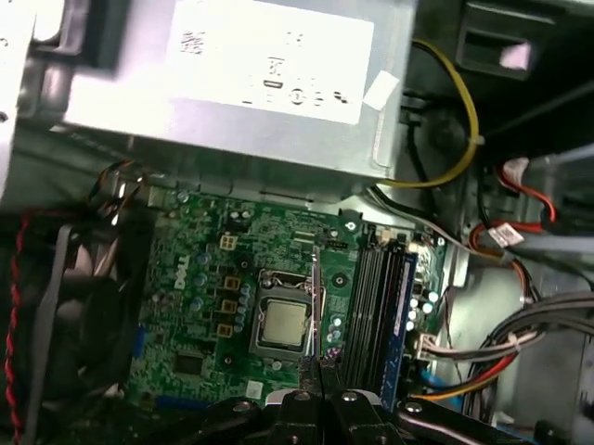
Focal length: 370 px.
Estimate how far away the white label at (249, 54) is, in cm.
14.5
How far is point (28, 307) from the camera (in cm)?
13.8
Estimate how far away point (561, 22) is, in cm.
15.2
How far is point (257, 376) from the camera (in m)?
0.284
